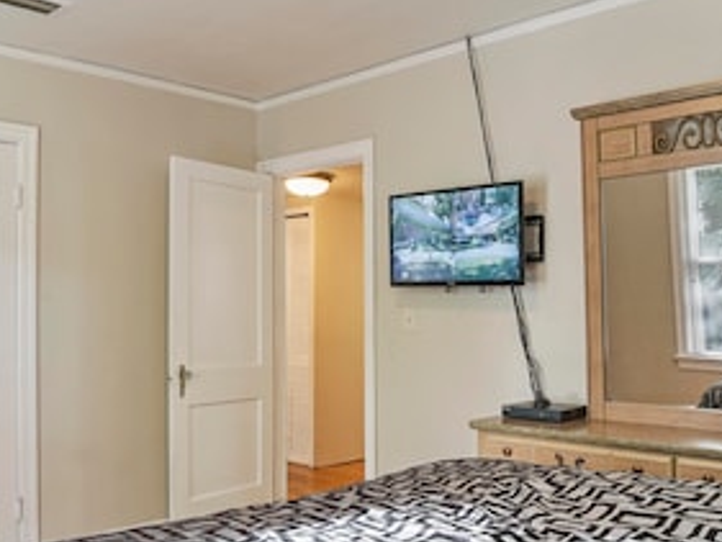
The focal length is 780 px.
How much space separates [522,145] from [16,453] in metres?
2.80

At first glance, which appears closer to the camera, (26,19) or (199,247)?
(26,19)

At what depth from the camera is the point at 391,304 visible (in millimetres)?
4093

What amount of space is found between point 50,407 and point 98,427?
287 millimetres

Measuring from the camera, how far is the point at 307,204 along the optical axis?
639 cm

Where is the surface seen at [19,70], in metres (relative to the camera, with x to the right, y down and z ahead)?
(-1.67, -0.96, 3.80)

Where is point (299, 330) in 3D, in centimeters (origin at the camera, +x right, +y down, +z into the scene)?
(-51, 49, 632)

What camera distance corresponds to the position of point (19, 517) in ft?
12.0

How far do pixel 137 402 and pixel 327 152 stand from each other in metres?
1.72

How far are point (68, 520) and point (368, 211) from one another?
7.27 feet

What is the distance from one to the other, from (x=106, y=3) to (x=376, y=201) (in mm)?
1628

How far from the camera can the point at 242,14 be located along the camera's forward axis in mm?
3422

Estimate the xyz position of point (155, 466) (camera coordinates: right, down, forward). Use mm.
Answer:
(-1137, 1079, 4203)

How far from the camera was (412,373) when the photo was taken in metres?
3.98

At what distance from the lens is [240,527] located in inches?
62.8

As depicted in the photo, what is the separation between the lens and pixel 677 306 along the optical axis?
10.1ft

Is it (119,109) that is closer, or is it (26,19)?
(26,19)

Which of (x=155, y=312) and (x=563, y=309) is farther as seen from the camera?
(x=155, y=312)

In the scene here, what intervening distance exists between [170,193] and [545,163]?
6.32ft

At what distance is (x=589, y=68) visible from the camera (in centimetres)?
342

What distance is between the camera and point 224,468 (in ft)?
14.2
